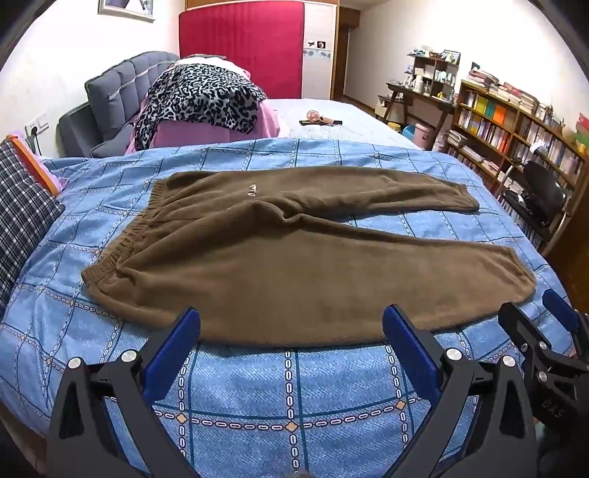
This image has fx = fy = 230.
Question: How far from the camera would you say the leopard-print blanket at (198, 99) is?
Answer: 829mm

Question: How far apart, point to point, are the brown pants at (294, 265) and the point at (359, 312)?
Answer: 124mm

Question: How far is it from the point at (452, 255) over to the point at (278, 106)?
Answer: 2158mm

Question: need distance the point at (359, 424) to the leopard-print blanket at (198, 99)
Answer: 1191mm

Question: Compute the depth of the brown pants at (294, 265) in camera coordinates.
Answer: 355mm

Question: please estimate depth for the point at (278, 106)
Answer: 1971mm

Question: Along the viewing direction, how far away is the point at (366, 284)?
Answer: 333mm

